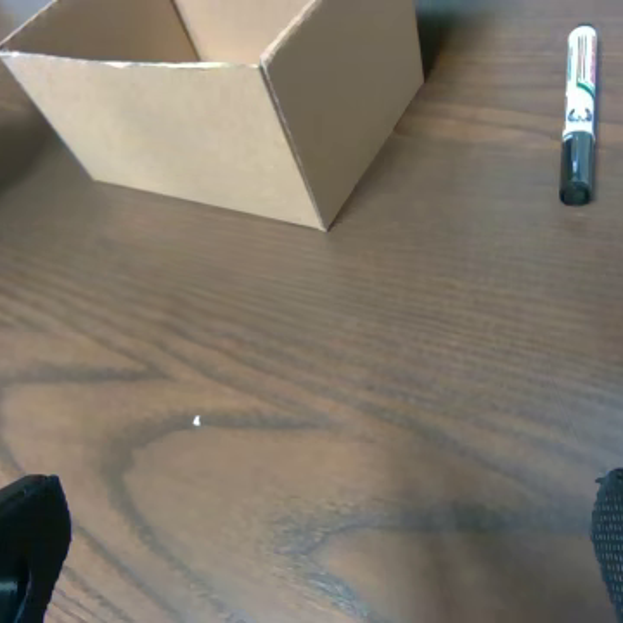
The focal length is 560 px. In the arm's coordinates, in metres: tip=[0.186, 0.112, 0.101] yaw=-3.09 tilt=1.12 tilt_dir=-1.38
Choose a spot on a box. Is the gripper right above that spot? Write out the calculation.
Box: pixel (222, 102)
Going straight down, the gripper lands: below the image
Offset right in the image ≈ -0.056 m
Offset up in the image ≈ 0.194 m
Image right, in the arm's axes = (cos(yaw), sin(yaw)) = (cos(-3.09), sin(-3.09)) = (-0.999, -0.052)
Image up, in the arm's axes = (-sin(yaw), cos(yaw)) = (0.052, -0.999)
Move = offset right × image right + offset up × image up = -0.056 × (-0.999, -0.052) + 0.194 × (0.052, -0.999) = (0.066, -0.191) m
New position = tip + move = (0.186, 0.112) + (0.066, -0.191) = (0.252, -0.079) m
Distance to move = √(0.066² + (-0.191)²) = 0.202 m
Lined up (within 0.02 m)? 0.202 ≥ 0.02, so no
